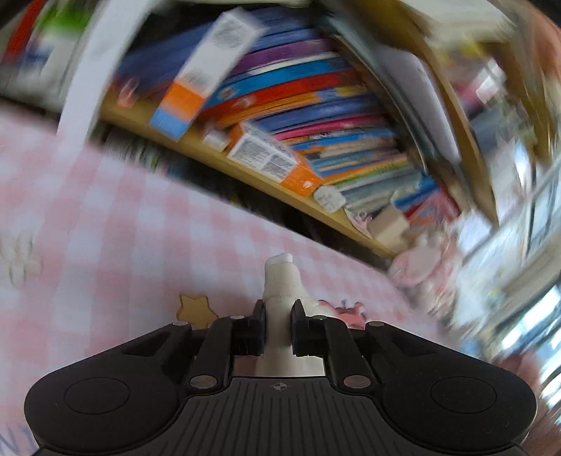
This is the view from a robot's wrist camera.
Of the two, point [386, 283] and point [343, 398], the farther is point [386, 283].
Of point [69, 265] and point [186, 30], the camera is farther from point [186, 30].
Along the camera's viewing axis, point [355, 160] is 42.8 cm out.
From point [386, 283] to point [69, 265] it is 53.3 cm.
